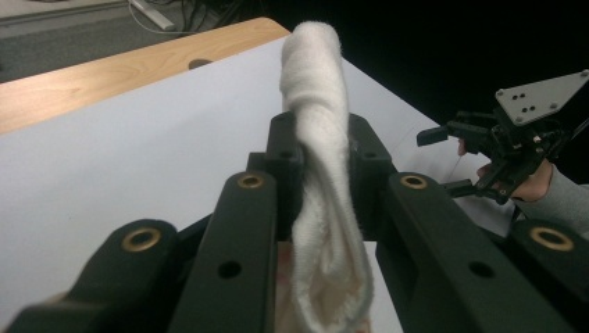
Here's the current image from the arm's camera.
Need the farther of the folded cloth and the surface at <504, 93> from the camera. The surface at <504, 93>
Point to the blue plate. No blue plate in view, so I can't say.
